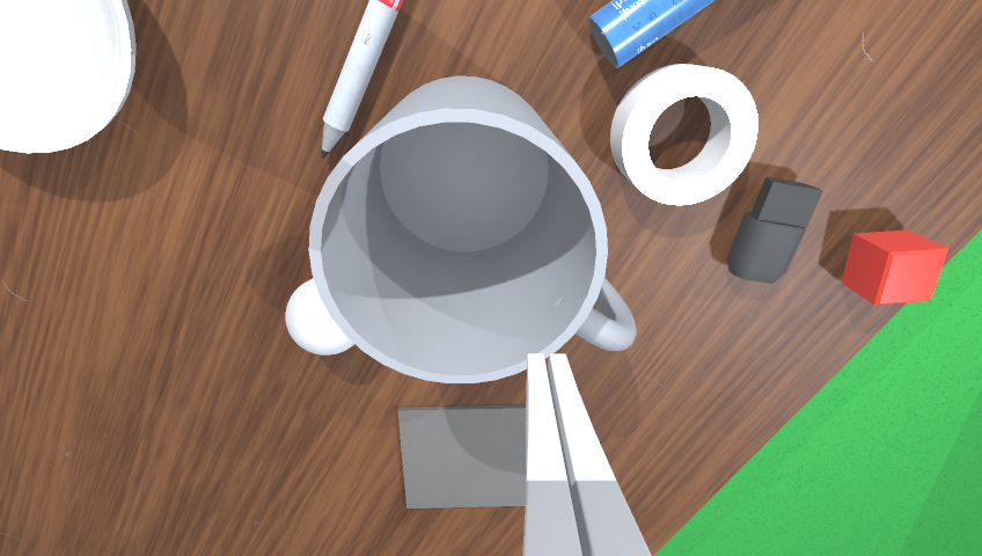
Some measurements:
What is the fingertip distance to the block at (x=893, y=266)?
0.196 meters
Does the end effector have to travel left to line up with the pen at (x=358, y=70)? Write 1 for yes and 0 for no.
1
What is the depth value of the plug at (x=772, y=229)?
0.221 meters
